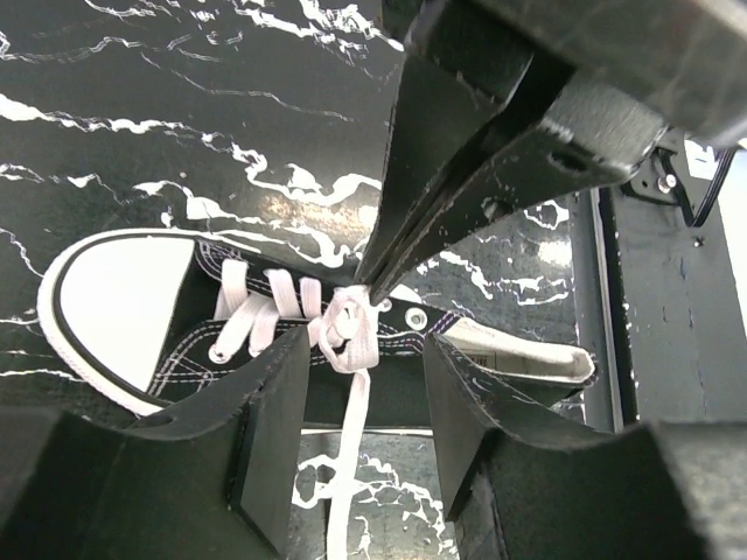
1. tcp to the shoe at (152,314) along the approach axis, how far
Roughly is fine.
roughly 0.03 m
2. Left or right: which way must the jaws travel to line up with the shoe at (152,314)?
left
